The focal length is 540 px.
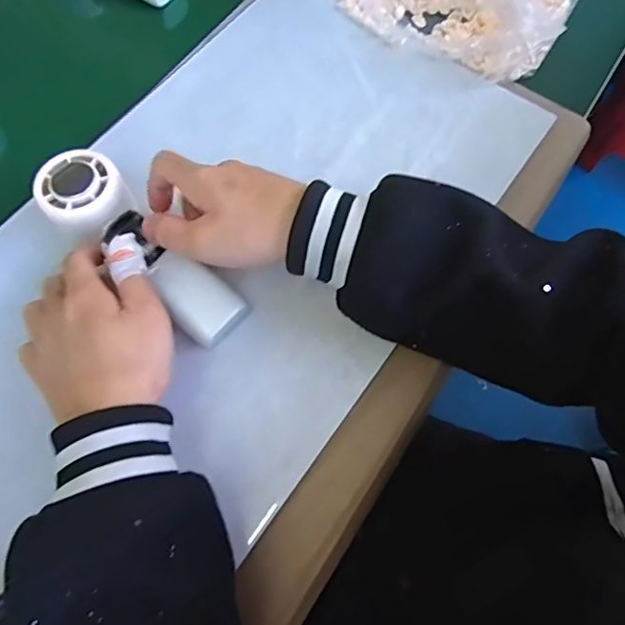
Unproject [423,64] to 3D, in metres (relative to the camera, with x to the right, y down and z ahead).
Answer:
(0.099, -0.221, 0.465)

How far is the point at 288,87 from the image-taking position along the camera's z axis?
47.0cm

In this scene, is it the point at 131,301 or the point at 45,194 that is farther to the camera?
the point at 45,194

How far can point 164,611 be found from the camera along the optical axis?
0.879ft

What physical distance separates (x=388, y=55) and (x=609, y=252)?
0.890 ft

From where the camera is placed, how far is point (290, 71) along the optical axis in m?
0.47

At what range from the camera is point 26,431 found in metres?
0.38

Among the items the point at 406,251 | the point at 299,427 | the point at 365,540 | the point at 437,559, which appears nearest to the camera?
the point at 406,251

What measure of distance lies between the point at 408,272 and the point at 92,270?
0.20 meters

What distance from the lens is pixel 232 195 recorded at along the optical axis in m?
0.33

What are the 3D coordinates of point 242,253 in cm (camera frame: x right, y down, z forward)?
(-4.3, -3.6, 33.1)

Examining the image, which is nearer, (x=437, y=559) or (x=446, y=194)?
(x=446, y=194)

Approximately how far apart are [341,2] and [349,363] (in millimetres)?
347

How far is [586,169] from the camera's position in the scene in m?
1.25

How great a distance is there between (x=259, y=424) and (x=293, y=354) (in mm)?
53

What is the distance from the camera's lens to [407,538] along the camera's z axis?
0.44 meters

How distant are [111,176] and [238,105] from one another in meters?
0.14

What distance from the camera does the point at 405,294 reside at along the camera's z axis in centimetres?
31.4

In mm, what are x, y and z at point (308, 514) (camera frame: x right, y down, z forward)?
(-2, 129, 352)

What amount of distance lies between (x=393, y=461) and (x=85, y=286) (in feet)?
0.77

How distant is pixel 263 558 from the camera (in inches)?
13.19

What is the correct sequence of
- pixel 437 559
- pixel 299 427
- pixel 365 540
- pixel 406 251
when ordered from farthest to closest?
pixel 365 540, pixel 437 559, pixel 299 427, pixel 406 251

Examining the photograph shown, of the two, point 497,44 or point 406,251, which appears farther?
point 497,44
